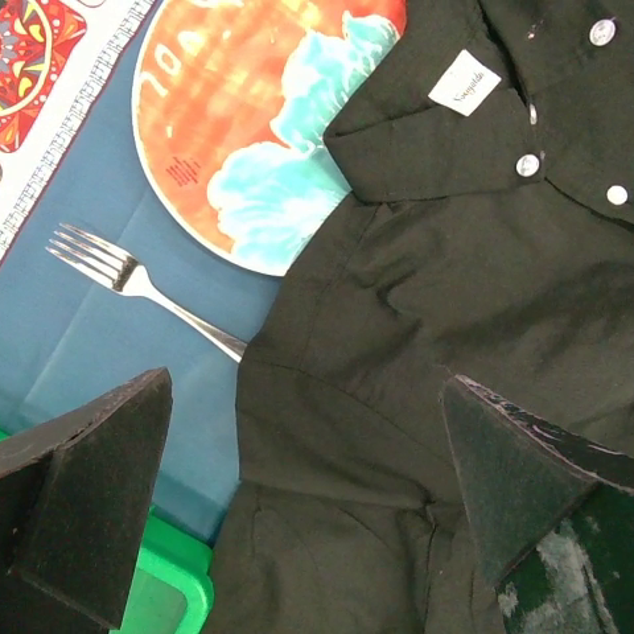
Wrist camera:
Question: To get closer to the clothing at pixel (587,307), which way should the gripper slide sideways in the camera's view, left or right?
A. right
B. left
Answer: A.

Question: Sliding the clothing straight sideways out of the frame, which way is the shorter trip, right or left?
A. right
B. left
Answer: A.

